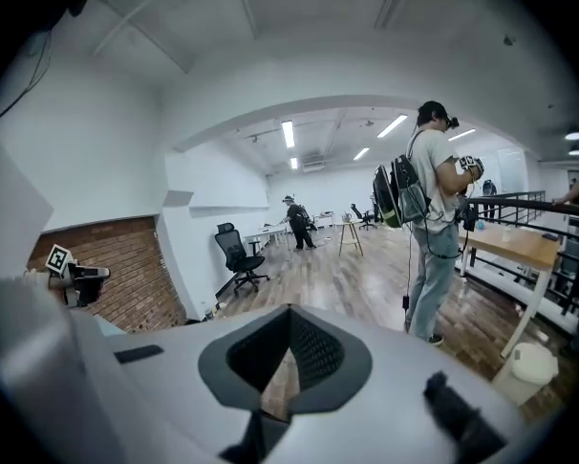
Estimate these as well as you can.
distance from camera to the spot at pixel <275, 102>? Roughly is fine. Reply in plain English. Relative to the camera, the spot at pixel <275, 102> sits at a depth of 111 cm.
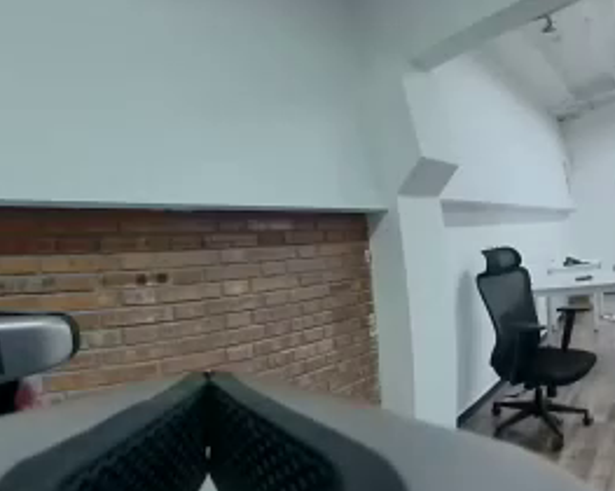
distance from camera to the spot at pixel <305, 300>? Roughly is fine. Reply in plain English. Relative to the camera, the spot at pixel <305, 300> sits at a depth of 153 cm.
